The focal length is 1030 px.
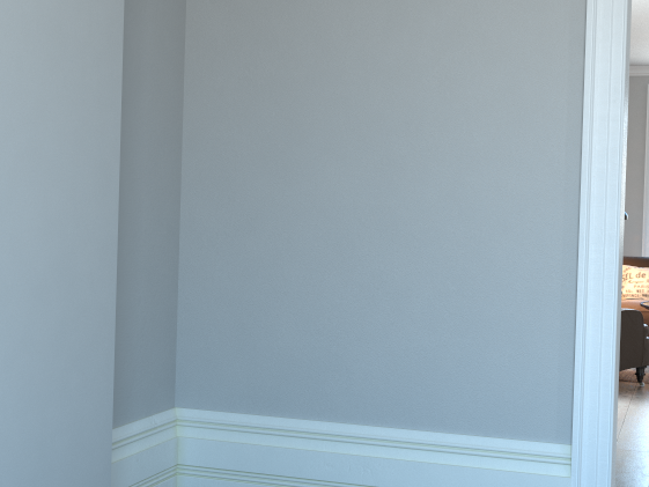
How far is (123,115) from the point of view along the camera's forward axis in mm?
3586

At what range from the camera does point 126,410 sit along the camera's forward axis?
3686 millimetres

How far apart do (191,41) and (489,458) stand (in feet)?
6.33

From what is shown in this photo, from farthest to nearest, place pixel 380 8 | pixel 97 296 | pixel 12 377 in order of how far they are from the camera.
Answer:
1. pixel 380 8
2. pixel 97 296
3. pixel 12 377

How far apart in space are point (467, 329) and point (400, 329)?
0.81 feet

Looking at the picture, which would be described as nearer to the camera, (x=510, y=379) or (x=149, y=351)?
(x=510, y=379)

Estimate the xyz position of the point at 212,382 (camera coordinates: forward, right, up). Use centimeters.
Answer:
(397, -43, -53)

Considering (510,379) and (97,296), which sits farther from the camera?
(510,379)

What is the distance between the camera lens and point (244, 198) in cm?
391

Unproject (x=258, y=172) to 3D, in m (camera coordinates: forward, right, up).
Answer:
(3.89, -0.25, 0.27)

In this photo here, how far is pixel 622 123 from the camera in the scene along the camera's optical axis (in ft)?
11.2

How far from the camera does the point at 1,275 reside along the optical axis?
8.38 feet

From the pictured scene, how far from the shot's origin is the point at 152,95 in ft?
12.4

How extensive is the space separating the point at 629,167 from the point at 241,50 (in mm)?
7296

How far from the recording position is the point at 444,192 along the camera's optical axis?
365 centimetres

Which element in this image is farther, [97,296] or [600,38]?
[600,38]

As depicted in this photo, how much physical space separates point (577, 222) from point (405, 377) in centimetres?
83

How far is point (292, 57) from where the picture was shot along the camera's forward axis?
3841mm

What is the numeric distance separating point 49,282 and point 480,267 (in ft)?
5.07

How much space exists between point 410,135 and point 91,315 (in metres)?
1.36

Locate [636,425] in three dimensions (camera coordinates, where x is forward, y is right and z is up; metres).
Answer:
(5.71, 1.75, -1.02)

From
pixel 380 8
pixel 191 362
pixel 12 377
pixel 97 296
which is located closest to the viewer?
pixel 12 377

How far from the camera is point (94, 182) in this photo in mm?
2924
